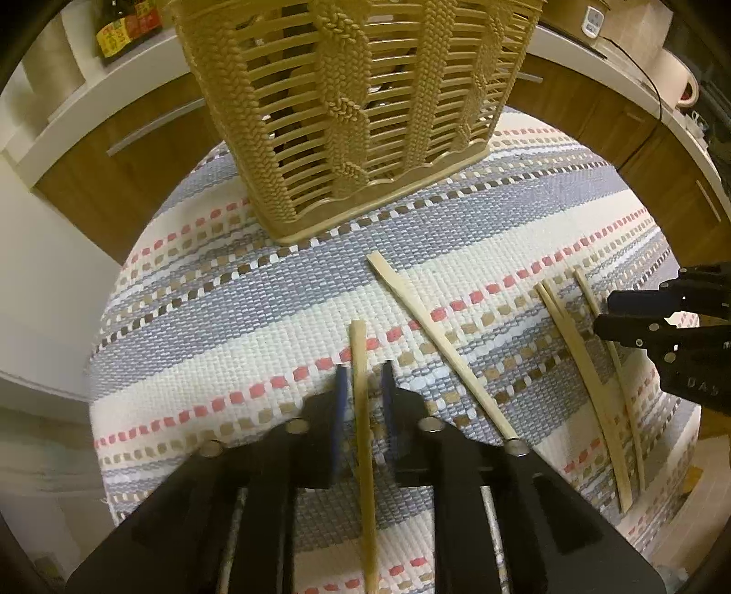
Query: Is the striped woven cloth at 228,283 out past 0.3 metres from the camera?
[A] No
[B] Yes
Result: [A] No
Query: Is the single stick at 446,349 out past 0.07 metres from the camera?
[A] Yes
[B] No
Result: [A] Yes
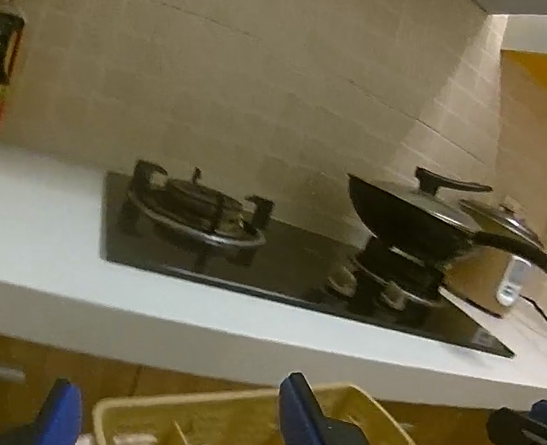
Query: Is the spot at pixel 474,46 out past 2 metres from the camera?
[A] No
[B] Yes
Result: [A] No
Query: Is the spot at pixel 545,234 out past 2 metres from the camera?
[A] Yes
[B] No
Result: [B] No
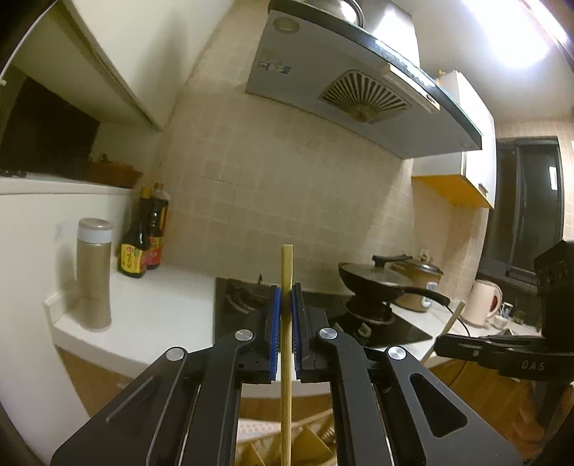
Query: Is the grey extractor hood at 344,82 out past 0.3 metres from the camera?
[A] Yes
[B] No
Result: [A] Yes
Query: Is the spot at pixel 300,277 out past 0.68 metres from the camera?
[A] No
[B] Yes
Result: [B] Yes
